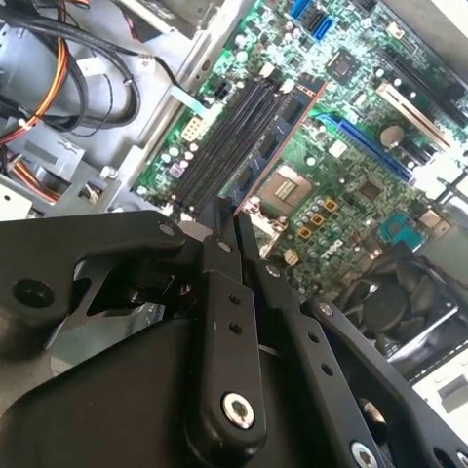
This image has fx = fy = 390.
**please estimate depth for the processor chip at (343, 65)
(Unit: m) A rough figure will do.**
Around 0.31m.

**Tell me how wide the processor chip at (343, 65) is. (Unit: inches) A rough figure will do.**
Around 1in.

